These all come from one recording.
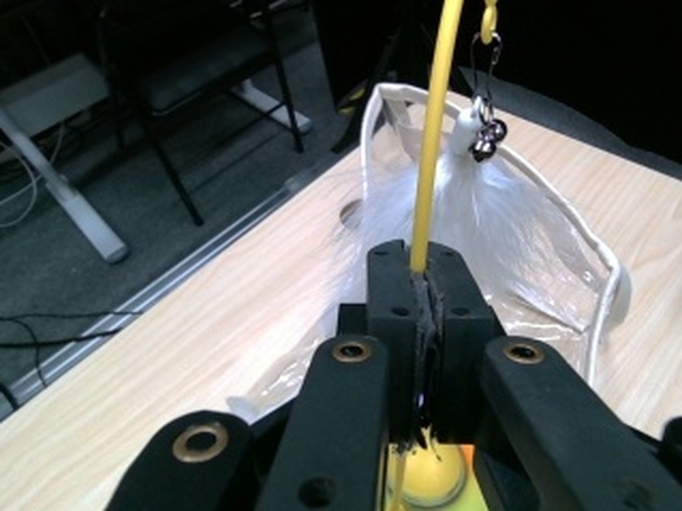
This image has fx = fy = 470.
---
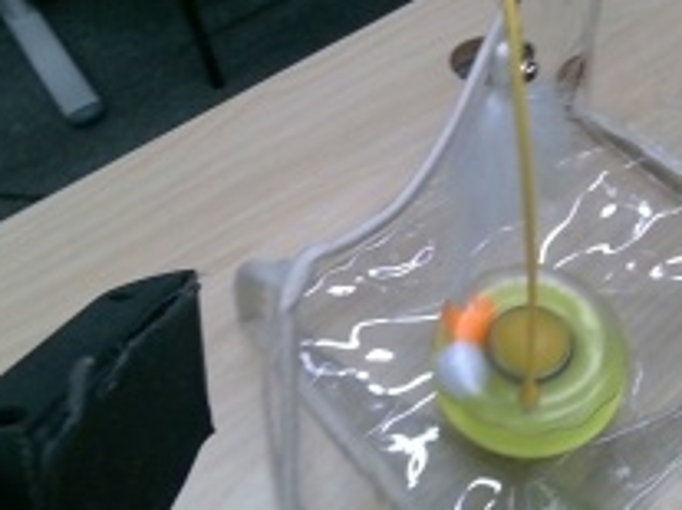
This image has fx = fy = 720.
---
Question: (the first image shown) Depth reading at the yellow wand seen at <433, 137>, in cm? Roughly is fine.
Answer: The distance from the camera to the yellow wand seen at <433, 137> is 9 cm.

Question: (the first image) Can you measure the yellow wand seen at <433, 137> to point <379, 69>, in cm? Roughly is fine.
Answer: The actual distance between the yellow wand seen at <433, 137> and point <379, 69> is close to 154 cm.

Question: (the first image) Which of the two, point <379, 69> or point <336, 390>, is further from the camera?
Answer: Out of point <379, 69> and point <336, 390>, the one further from the camera is point <379, 69>.

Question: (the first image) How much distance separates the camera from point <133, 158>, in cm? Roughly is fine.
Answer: From the lens, point <133, 158> is about 174 cm away.

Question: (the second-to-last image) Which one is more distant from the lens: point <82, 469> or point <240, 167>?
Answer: Of point <82, 469> and point <240, 167>, the one sitting further away is point <240, 167>.

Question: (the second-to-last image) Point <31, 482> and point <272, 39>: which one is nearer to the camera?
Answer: Comparing point <31, 482> and point <272, 39>, the smaller distance from the camera belongs to point <31, 482>.

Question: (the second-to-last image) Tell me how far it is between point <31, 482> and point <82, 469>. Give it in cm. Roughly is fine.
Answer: A string stretched from point <31, 482> to point <82, 469> would measure 4 cm.

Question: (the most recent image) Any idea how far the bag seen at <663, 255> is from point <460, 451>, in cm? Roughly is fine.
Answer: The vector from the bag seen at <663, 255> to point <460, 451> has a length of 16 cm.

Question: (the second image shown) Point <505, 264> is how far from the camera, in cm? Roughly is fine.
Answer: In camera coordinates, point <505, 264> has a depth of 39 cm.

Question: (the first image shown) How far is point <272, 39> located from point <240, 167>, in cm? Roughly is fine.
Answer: The estimated distance from point <240, 167> to point <272, 39> is 46 cm.

